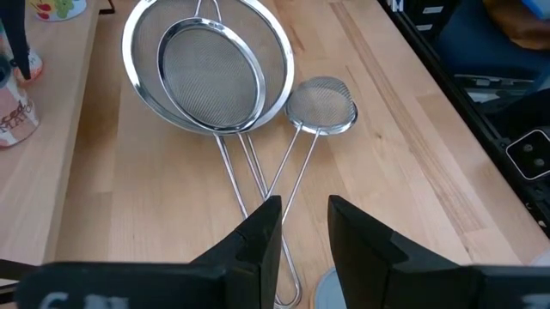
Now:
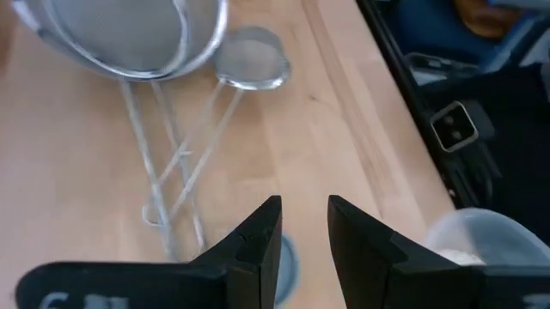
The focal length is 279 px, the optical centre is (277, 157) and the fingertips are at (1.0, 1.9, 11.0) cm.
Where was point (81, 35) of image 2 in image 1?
[182, 99]
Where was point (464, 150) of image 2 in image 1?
out of view
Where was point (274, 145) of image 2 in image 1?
[349, 184]
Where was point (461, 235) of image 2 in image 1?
out of view
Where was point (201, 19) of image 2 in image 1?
[272, 74]
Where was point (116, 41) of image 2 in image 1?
[208, 102]
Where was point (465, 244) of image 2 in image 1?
out of view
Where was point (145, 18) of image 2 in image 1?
[228, 79]
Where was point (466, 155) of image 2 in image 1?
out of view
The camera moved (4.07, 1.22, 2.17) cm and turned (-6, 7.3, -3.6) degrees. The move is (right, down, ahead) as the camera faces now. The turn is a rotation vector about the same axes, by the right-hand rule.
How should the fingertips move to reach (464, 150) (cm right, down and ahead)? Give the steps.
Match in image 1: out of view, so can't triangulate
Estimated depth ≈ 29.5 cm
Right of the camera ≈ 20.0 cm
Down from the camera ≈ -0.8 cm
Offset = (right, down, depth) − fingertips = (20.0, -0.8, 29.5) − (1.0, 1.9, 11.0) = (19.0, -2.7, 18.5) cm
If I closed now, would that point be between the fingertips? no
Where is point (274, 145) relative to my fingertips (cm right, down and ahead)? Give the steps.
Match in image 1: (349, 184)
Lens distortion: small
With the camera's turn undone = (349, 184) rotated by (6, -7.3, 3.6) degrees = (311, 158)
Parallax in x = 311 − 274 = 37 px
Pixels from centre = 311 − 277 = 34 px
Depth = (focal length × move right − pixels from centre × move ahead) / parallax = (279 × 4.07 − 34 × 2.17) / 37 = (1135.53 − 73.78) / 37 = 1061.75 / 37 = 28.7 cm
Right of the camera = (x − centre x) × depth / focal length = (274 − 277) × 28.7 / 279 = -0.3 cm
Down from the camera = (y − centre y) × depth / focal length = (145 − 157) × 28.7 / 279 = -1.2 cm
Offset = (right, down, depth) − fingertips = (-0.3, -1.2, 28.7) − (1.0, 1.9, 11.0) = (-1.3, -3.1, 17.7) cm
If I closed now, would that point be between the fingertips? no
